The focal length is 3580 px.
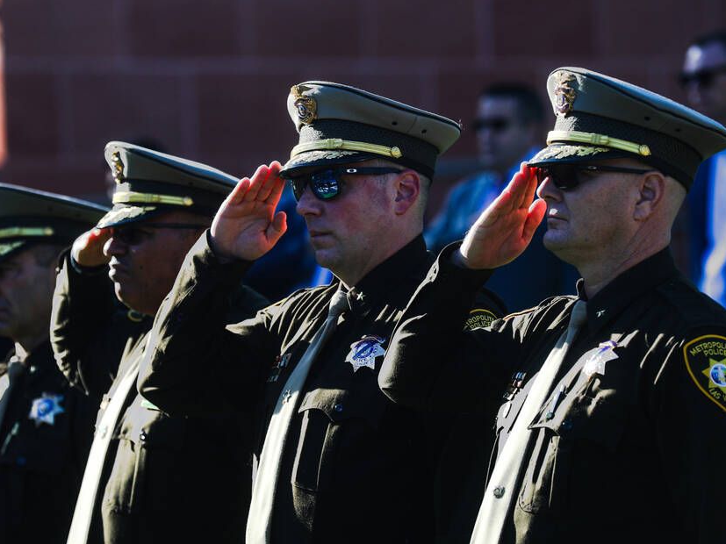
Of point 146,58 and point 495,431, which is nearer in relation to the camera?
point 495,431

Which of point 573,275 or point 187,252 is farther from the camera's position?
point 573,275

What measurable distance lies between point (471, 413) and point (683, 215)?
811cm

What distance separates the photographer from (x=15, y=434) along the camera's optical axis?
1127cm

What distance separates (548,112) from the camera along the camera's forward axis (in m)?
18.8

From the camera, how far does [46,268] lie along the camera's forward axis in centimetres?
1189

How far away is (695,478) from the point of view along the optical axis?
689cm

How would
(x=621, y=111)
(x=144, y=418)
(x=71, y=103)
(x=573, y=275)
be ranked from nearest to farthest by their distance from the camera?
(x=621, y=111) < (x=144, y=418) < (x=573, y=275) < (x=71, y=103)

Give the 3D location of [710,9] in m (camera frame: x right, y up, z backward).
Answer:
(1.80, 1.36, -18.53)

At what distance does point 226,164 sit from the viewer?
1857cm

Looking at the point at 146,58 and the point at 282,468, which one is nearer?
the point at 282,468

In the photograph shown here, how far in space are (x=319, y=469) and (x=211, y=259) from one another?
28.2 inches

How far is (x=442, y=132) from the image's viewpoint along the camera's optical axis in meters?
8.94

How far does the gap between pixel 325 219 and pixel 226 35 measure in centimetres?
989

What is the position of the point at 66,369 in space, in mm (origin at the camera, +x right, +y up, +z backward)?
(-912, -301, -11012)

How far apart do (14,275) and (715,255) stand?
9.64ft

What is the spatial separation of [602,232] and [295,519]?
121cm

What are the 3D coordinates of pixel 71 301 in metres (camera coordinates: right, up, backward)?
(-0.88, -0.09, -10.82)

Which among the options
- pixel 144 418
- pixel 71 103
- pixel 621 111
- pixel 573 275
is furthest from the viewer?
pixel 71 103

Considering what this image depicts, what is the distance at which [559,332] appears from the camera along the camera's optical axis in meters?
7.78

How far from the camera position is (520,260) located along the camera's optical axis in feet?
44.4

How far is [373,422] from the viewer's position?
8.27 metres

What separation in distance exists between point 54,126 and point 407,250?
9835mm
